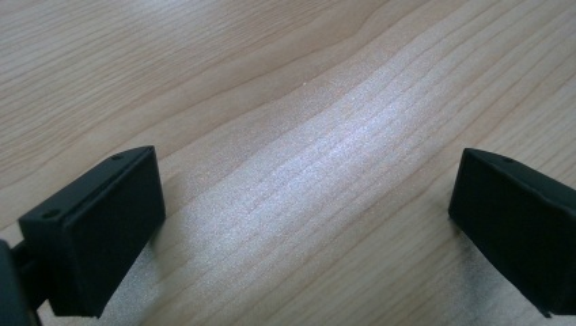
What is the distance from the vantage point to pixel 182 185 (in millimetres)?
98

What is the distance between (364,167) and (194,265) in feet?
0.208

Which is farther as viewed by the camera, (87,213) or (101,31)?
(101,31)

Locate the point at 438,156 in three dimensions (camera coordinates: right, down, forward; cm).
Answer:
(5.4, -0.2, 10.4)

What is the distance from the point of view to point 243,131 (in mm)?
107

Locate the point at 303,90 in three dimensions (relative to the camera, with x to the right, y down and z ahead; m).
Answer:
(0.007, -0.028, 0.114)

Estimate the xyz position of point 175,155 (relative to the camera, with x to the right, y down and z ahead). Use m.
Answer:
(-0.038, -0.002, 0.102)

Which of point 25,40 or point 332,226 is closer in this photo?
point 332,226

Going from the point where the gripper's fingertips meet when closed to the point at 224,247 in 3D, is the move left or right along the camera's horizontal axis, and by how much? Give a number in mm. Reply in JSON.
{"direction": "left", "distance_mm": 30}

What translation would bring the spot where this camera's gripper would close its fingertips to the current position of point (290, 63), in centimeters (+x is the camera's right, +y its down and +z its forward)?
(-0.9, -4.7, 0.7)

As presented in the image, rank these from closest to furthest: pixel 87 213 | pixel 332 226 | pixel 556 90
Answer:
pixel 87 213, pixel 332 226, pixel 556 90

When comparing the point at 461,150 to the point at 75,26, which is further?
the point at 75,26

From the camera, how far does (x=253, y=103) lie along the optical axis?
0.365 ft

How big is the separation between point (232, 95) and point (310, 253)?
0.211ft

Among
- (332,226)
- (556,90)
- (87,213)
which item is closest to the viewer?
(87,213)

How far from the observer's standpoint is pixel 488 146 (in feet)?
0.348

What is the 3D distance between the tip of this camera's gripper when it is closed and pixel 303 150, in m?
0.015

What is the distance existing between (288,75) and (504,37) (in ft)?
0.318

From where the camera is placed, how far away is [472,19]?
131 millimetres

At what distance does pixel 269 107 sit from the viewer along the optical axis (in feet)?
0.363

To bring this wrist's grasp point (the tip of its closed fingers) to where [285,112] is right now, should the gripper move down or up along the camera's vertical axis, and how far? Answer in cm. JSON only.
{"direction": "up", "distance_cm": 2.5}

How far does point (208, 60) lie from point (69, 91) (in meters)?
0.054

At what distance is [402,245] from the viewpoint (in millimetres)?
92

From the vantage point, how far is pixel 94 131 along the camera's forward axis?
10.6 centimetres

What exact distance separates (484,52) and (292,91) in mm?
84

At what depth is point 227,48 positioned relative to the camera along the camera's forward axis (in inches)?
4.80

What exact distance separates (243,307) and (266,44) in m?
0.099
